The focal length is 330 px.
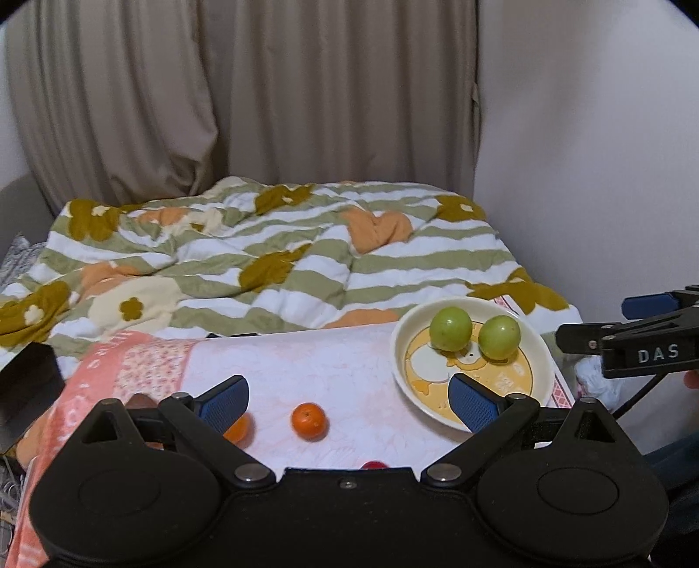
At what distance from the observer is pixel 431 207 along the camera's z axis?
3.438ft

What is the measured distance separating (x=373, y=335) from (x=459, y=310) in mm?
114

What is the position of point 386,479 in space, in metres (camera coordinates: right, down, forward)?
(0.008, 0.036, 0.061)

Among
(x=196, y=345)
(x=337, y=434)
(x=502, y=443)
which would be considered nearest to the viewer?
(x=502, y=443)

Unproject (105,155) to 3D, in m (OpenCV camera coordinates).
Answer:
(-1.048, -0.641, 0.999)

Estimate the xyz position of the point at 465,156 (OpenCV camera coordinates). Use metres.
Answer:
(0.503, -0.638, 1.238)

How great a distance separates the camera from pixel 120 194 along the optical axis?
1.138 m

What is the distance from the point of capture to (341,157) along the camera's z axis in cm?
132.0

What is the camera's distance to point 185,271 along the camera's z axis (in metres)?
0.804

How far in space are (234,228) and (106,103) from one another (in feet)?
2.811

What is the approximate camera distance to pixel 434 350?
1.265 feet

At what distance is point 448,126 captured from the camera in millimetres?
1240

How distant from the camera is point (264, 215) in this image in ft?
3.491

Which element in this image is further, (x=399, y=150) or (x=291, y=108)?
(x=399, y=150)

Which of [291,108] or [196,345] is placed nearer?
[196,345]

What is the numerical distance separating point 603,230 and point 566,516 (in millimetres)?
878

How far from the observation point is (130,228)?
88.5 cm

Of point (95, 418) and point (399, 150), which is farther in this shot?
point (399, 150)

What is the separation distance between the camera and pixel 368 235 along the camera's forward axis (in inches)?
35.67

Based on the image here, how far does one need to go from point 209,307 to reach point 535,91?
114.0cm

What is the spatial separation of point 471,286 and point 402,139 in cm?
89.6

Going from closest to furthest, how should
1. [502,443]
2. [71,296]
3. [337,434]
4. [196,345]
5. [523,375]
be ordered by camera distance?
[502,443] < [337,434] < [523,375] < [196,345] < [71,296]

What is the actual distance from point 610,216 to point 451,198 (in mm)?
624
